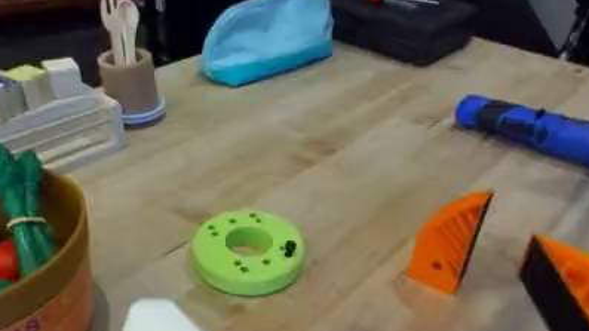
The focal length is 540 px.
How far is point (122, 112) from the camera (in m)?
0.598
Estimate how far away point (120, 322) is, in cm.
37.9
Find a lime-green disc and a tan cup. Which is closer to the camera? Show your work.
Lime-green disc: pixel (248, 250), depth ~ 44.3 cm
Tan cup: pixel (129, 85), depth ~ 58.2 cm
Compare the depths: 44.3 < 58.2
Closer to the camera: lime-green disc
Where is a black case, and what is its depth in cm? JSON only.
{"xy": [416, 34], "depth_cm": 77.3}
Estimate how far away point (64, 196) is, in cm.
34.6
